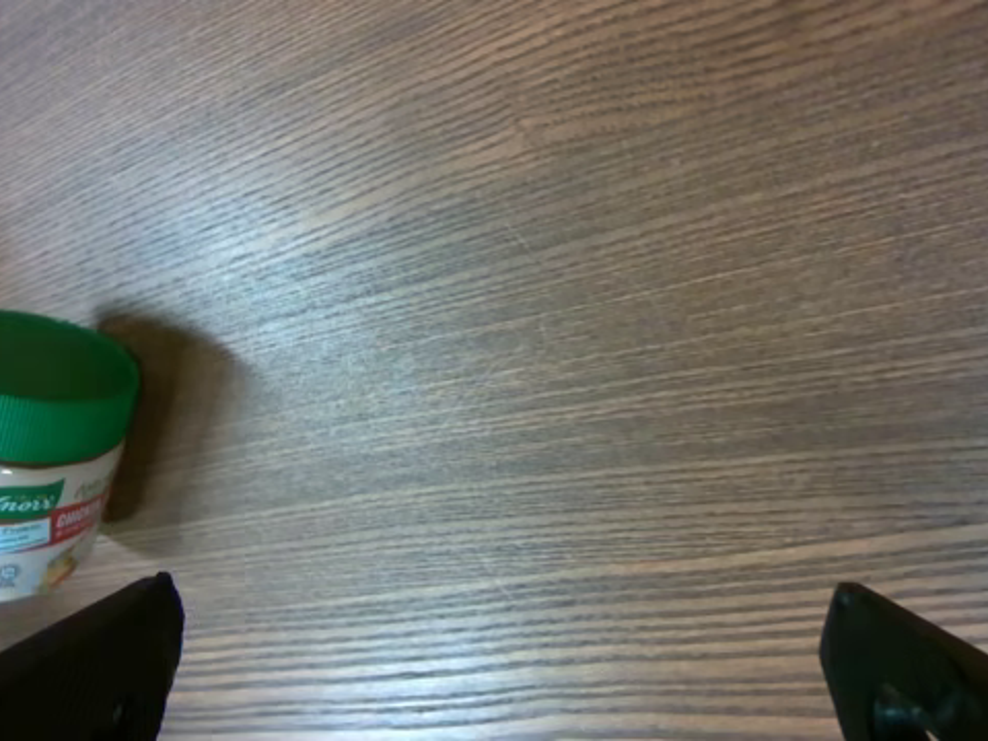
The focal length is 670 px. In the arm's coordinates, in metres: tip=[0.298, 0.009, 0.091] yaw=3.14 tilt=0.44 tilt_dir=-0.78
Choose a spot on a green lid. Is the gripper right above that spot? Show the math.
Green lid: at (17, 390)
Where the gripper would land: (620, 448)
Gap right in the image ≈ -0.176 m
Gap up in the image ≈ 0.015 m
Image right, in the arm's axes = (cos(yaw), sin(yaw)) = (cos(3.14), sin(3.14)) = (-1.000, 0.002)
Image up, in the arm's axes = (-sin(yaw), cos(yaw)) = (-0.002, -1.000)
Move = gap right · image right + gap up · image up = -0.176 · (-1.000, 0.002) + 0.015 · (-0.002, -1.000) = (0.176, -0.015) m
Target = tip + move = (0.298, 0.009) + (0.176, -0.015) = (0.474, -0.006) m
Distance to move = √(0.176² + (-0.015)²) = 0.177 m
Lined up (within 0.02 m)? 0.177 ≥ 0.02, so no
